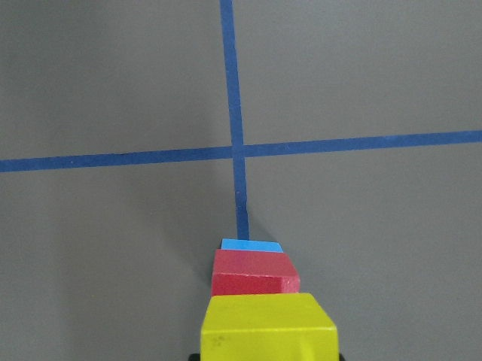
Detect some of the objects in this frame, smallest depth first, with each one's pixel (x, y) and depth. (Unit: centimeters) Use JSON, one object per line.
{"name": "red block", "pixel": [235, 272], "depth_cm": 19.8}
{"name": "blue block", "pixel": [227, 244], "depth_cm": 27.6}

